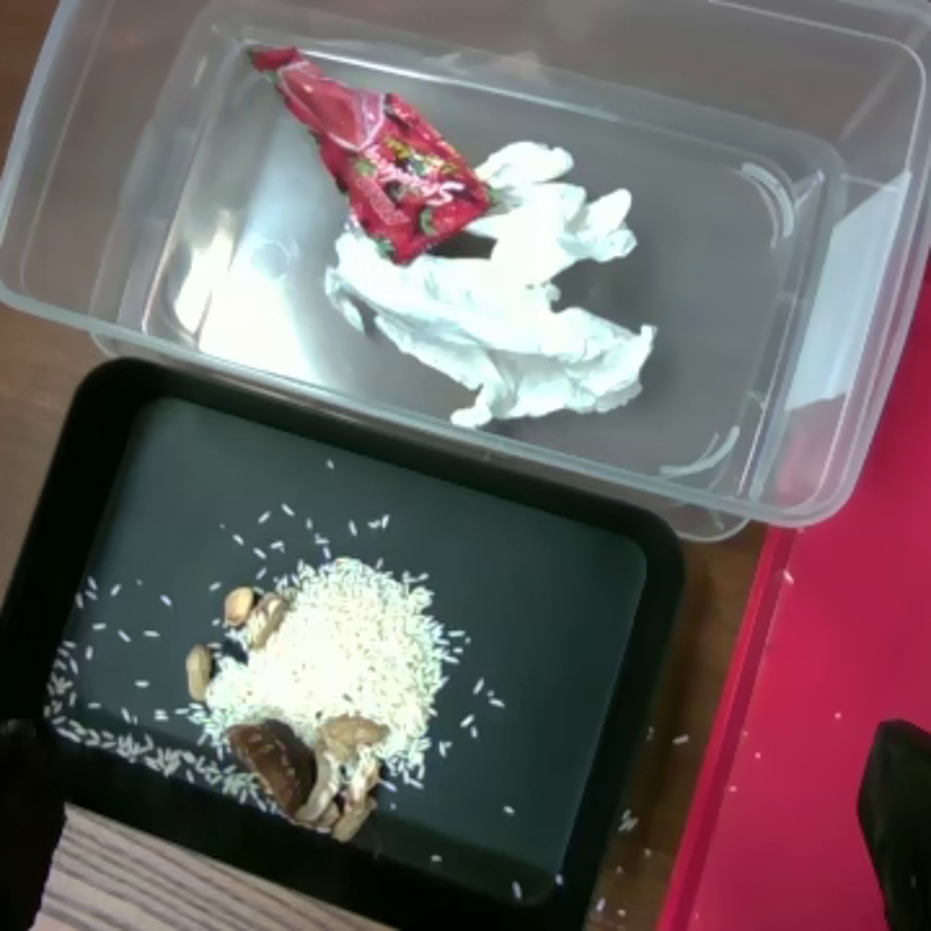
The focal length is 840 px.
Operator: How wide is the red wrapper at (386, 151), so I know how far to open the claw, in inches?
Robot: roughly 1.8 in
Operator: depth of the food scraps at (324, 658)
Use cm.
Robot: roughly 37.3 cm
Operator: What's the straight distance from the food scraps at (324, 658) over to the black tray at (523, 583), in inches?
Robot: roughly 3.7 in
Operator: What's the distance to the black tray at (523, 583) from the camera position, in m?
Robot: roughly 0.372 m
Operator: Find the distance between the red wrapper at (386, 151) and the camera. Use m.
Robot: roughly 0.375 m
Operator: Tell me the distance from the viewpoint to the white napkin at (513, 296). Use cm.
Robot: roughly 34.4 cm
